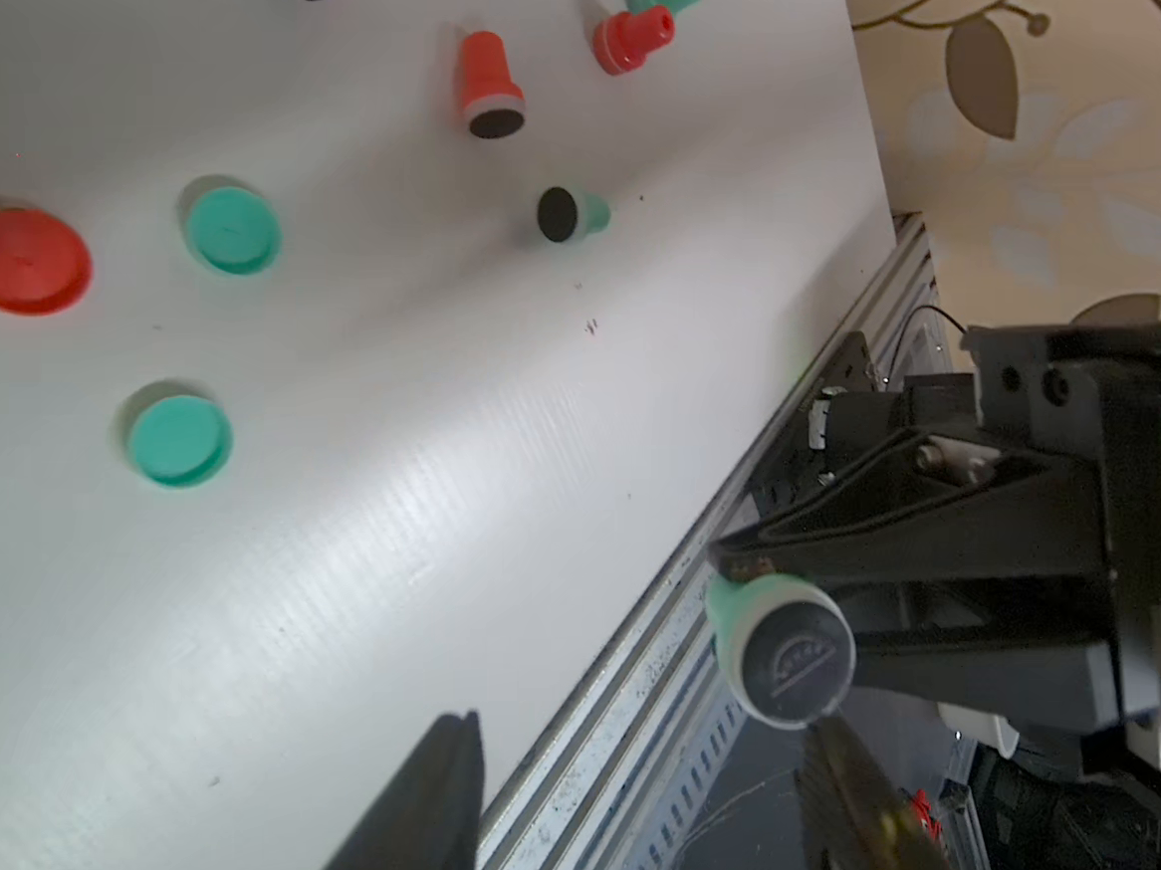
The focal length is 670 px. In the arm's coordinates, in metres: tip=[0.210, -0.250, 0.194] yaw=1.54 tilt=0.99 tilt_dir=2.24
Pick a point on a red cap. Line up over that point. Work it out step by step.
Red cap: pixel (25, 264)
Spot straight below the gripper: (211, 582)
Error right in the image: about -0.051 m
Error up in the image: about 0.086 m
Image right, in the arm's axes = (cos(yaw), sin(yaw)) = (cos(1.54), sin(1.54)) = (0.031, 1.000)
Image up, in the arm's axes = (-sin(yaw), cos(yaw)) = (-1.000, 0.031)
Move = error right * image right + error up * image up = -0.051 * (0.031, 1.000) + 0.086 * (-1.000, 0.031) = (-0.088, -0.048) m
Target = tip + move = (0.210, -0.250) + (-0.088, -0.048) = (0.122, -0.298) m
Length of the move = sqrt((-0.088)^2 + (-0.048)^2) = 0.100 m
Already lined up (within 0.02 m)? 0.100 >= 0.02, so no
